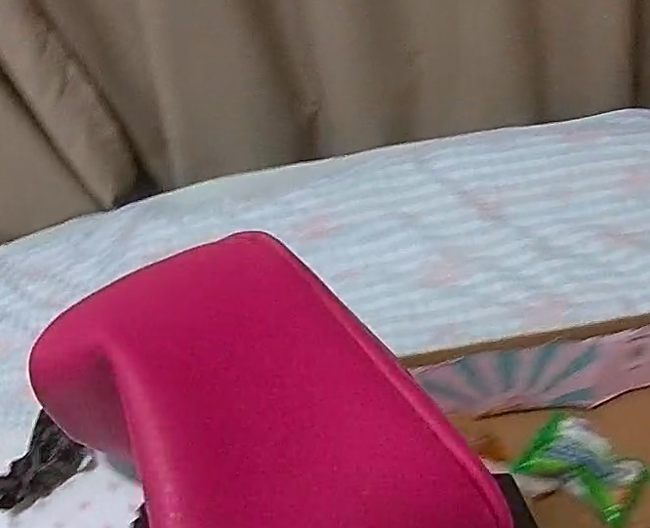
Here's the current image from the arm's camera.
line length the magenta pouch @ (x=287, y=469) to the surface at (x=149, y=176) - 0.906 m
line length the surface at (x=57, y=31) to the surface at (x=372, y=160) - 0.471 m
the magenta pouch @ (x=287, y=469) camera range - 0.084 m
farther of the surface at (x=565, y=275) and the surface at (x=57, y=31) - the surface at (x=57, y=31)
